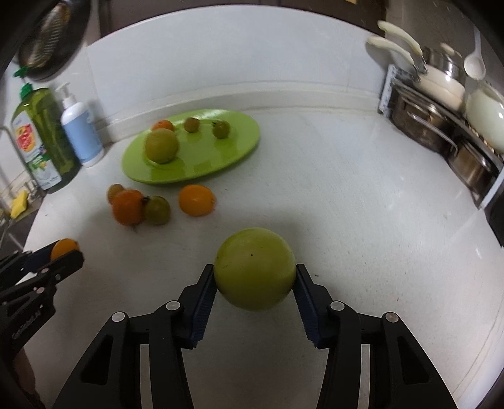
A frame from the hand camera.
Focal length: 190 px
The real width of the green fruit at [254, 267] is roughly 4.5 cm.
Of the green plate at [202, 155] and the green fruit at [254, 267], nearest the camera position is the green fruit.
